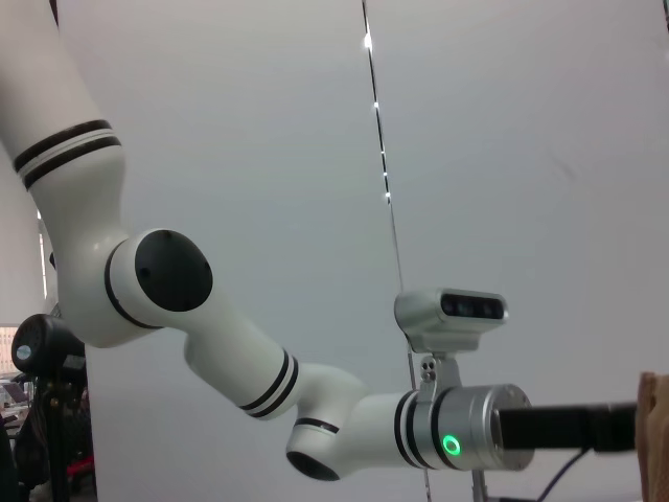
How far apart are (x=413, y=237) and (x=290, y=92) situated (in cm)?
25.6

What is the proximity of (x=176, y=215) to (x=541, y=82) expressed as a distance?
0.520m

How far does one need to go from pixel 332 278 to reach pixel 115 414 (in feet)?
1.042

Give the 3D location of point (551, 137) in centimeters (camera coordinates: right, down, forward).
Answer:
(28.2, -15.5, 85.6)

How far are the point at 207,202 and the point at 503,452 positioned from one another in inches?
20.66

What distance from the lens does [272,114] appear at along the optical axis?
0.849 m

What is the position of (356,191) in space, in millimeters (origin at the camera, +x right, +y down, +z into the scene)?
(20, -81, 843)

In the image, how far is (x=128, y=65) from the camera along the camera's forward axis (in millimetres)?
846

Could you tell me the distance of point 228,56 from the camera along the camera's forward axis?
853mm

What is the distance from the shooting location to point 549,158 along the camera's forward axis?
0.854 metres

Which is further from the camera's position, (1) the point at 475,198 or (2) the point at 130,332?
(1) the point at 475,198

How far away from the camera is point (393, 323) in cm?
82.8

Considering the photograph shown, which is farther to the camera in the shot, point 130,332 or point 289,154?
point 289,154

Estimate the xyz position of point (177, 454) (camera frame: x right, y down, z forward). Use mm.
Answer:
(-203, 249, 788)

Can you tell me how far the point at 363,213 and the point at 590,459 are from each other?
17.05 inches

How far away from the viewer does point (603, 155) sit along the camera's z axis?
854mm

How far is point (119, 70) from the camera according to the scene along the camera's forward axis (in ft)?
2.771

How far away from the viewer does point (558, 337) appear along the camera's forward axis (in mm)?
836

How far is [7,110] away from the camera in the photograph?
0.429m

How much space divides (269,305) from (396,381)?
192 mm
